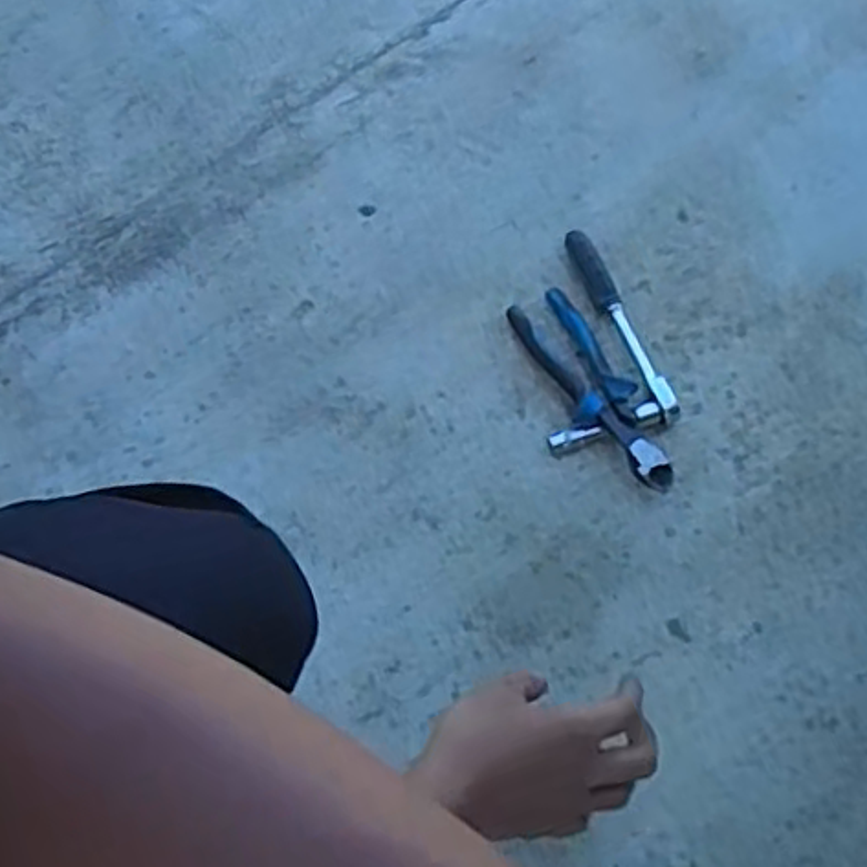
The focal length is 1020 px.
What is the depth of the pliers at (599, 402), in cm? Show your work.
Opposite edges: (548, 292), (667, 490)
True size across the line of sight ≈ 19.1 cm
Size in pixels = √((667 − 548)² + (490 − 292)²) = 231 px
Distance = focal length × true size / size in pixels = 1020 × 19.1 / 231 = 84.3 cm
